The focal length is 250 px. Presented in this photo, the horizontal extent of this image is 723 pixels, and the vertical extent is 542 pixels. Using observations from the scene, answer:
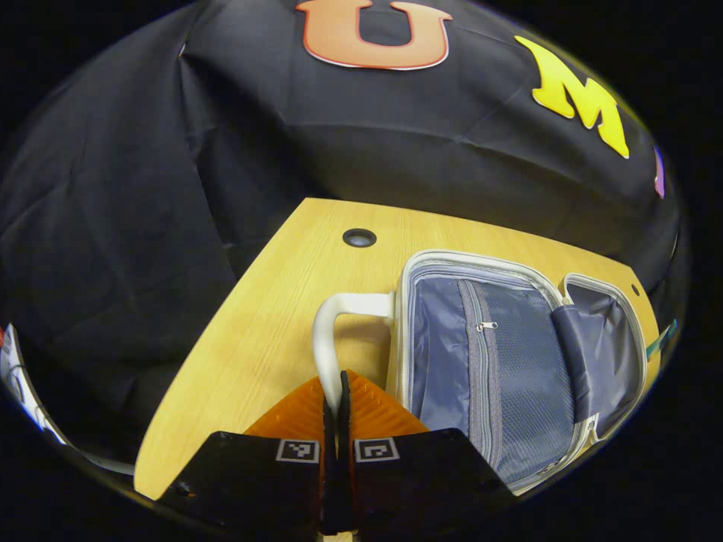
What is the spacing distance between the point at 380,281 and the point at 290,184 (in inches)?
11.67

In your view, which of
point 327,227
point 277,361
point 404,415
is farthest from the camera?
point 327,227

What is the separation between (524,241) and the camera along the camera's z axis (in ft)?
1.260

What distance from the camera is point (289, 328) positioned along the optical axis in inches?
8.33

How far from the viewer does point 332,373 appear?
119mm

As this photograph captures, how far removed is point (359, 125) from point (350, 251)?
241 mm

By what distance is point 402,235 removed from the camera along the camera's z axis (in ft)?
1.165

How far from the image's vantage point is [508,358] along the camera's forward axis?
0.159m

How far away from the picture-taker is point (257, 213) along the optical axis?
468 mm

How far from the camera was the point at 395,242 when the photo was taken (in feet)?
1.120

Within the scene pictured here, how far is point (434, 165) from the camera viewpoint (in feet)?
1.175

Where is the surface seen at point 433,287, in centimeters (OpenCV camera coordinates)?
(6.2, 1.6, 19.8)

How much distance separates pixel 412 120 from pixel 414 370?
0.390 meters

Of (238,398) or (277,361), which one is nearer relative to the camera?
(238,398)

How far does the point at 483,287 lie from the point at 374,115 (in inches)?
13.02

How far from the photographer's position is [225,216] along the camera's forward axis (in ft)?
1.515

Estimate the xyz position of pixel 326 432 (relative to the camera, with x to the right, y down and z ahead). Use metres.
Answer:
(-0.012, 0.072, 0.073)

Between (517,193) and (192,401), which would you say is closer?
(192,401)

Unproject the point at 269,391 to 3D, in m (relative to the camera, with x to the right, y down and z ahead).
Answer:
(-0.072, 0.110, 0.159)

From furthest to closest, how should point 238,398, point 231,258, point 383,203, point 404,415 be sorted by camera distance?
point 231,258, point 383,203, point 238,398, point 404,415

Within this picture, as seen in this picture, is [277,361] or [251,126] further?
[251,126]

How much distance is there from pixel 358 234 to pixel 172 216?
1.288 ft

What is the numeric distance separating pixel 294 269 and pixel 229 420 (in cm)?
20.4
